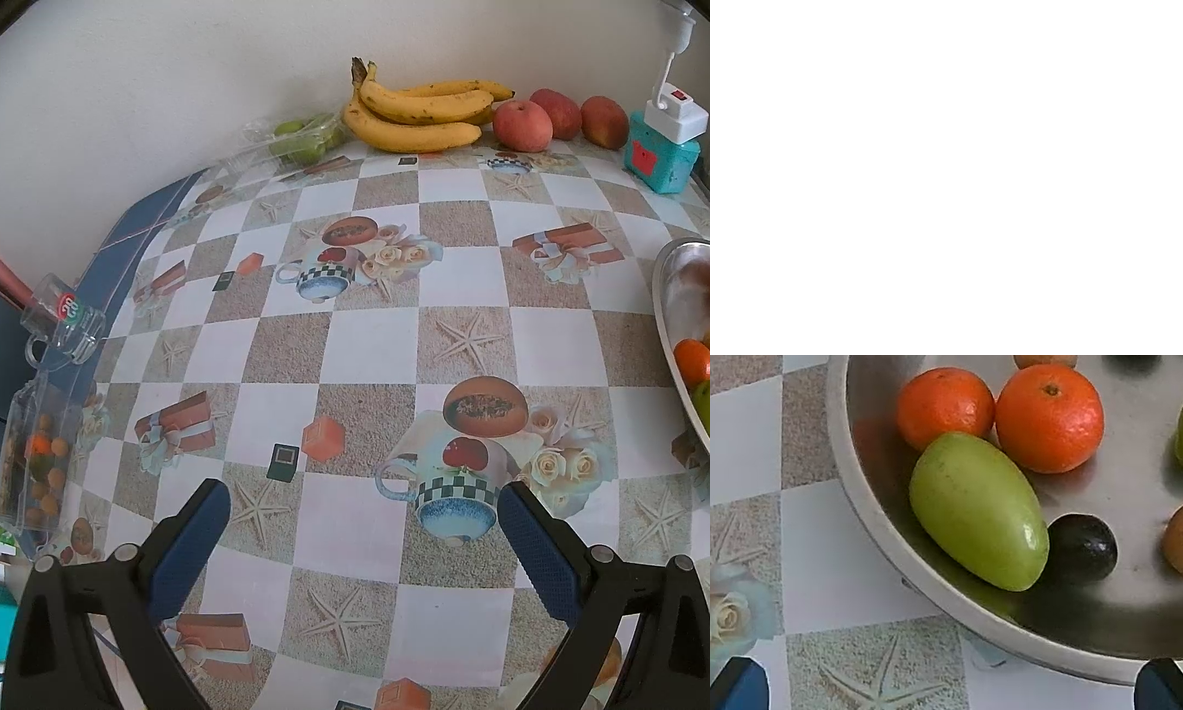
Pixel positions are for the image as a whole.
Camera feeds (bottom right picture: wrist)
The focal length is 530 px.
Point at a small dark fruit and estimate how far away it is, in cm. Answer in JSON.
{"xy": [1082, 547], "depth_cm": 17.0}
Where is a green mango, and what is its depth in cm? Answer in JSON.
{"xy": [977, 510], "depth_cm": 16.2}
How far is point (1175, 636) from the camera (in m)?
0.161
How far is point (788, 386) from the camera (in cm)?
23.6
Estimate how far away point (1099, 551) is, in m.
0.169
